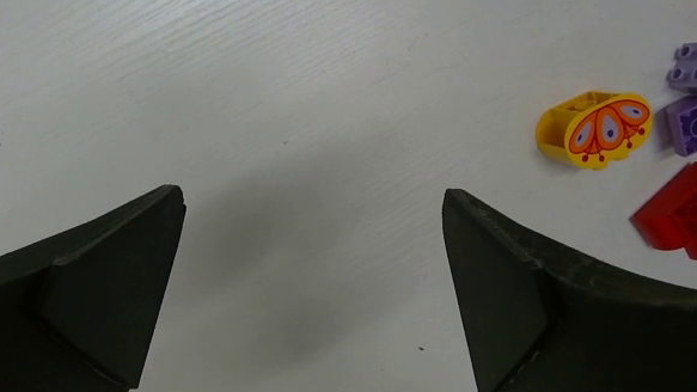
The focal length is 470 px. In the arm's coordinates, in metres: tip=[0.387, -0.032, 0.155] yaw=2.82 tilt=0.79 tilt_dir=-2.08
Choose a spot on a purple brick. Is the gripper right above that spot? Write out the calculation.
Purple brick: pixel (692, 115)
Going straight down, the gripper lands at: (278, 147)
Error right in the image ≈ 0.283 m
Error up in the image ≈ 0.018 m
Image right, in the arm's axes = (cos(yaw), sin(yaw)) = (cos(2.82), sin(2.82)) = (-0.949, 0.316)
Image up, in the arm's axes = (-sin(yaw), cos(yaw)) = (-0.316, -0.949)
Move = error right · image right + error up · image up = 0.283 · (-0.949, 0.316) + 0.018 · (-0.316, -0.949) = (-0.274, 0.072) m
Target = tip + move = (0.387, -0.032) + (-0.274, 0.072) = (0.113, 0.040) m
Distance to move = √((-0.274)² + 0.072²) = 0.283 m
Lined up (within 0.02 m)? 0.283 ≥ 0.02, so no
